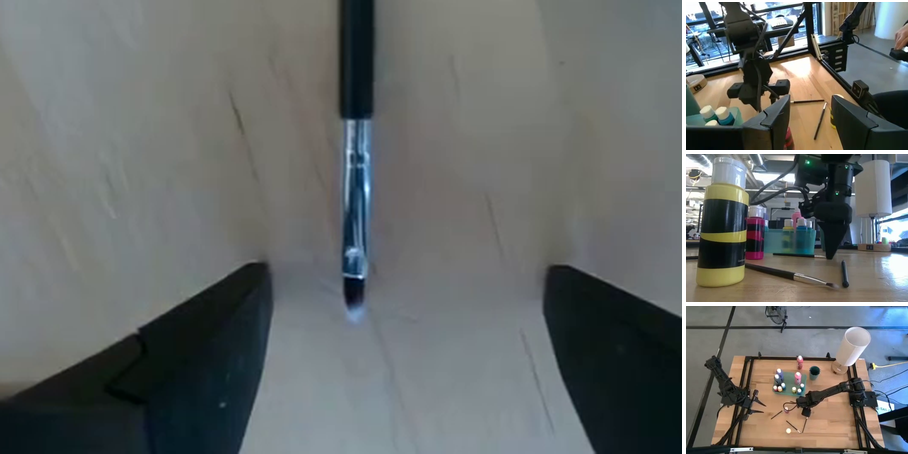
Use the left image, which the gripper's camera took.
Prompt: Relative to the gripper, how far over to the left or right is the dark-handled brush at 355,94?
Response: 1.2 centimetres to the left, approximately.

